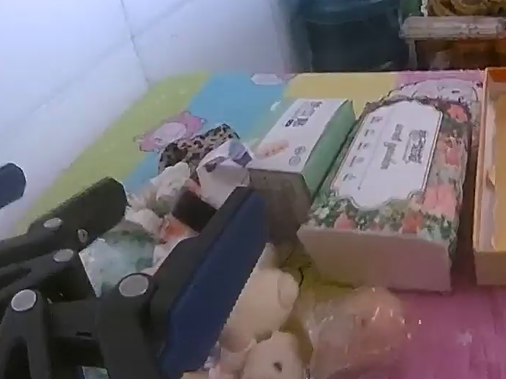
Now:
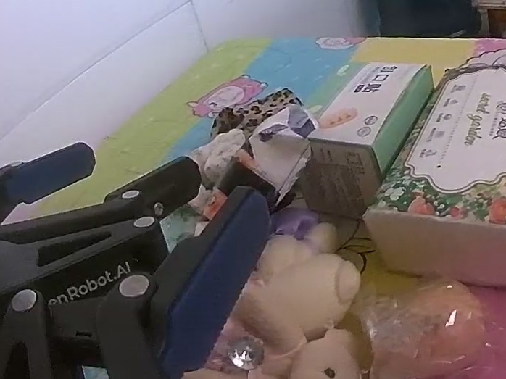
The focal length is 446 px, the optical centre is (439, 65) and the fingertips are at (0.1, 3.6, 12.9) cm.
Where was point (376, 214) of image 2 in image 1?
[308, 230]
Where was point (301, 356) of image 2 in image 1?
[252, 354]
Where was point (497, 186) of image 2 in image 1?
[408, 203]
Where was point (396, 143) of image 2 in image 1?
[323, 170]
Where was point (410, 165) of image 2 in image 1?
[335, 188]
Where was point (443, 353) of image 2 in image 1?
[371, 345]
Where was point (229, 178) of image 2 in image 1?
[180, 205]
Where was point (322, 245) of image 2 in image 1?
[266, 261]
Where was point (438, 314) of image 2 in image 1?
[364, 312]
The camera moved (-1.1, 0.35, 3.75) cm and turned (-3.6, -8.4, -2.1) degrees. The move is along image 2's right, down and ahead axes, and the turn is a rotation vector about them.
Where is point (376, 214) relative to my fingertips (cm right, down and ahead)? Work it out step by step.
In image 1: (308, 230)
Lens distortion: too large to triangulate
Depth ≈ 20.3 cm
Right of the camera ≈ -3.0 cm
Down from the camera ≈ 7.1 cm
From the fingertips = (right, down, depth) − fingertips = (-3.0, 7.1, 20.3) − (0.1, 3.6, 12.9) = (-3.1, 3.5, 7.4) cm
Between the fingers? no
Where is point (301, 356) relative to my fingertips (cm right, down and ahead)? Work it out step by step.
In image 1: (252, 354)
Lens distortion: too large to triangulate
Depth ≈ 15.3 cm
Right of the camera ≈ -5.8 cm
Down from the camera ≈ 12.4 cm
From the fingertips = (right, down, depth) − fingertips = (-5.8, 12.4, 15.3) − (0.1, 3.6, 12.9) = (-5.9, 8.8, 2.4) cm
Between the fingers? no
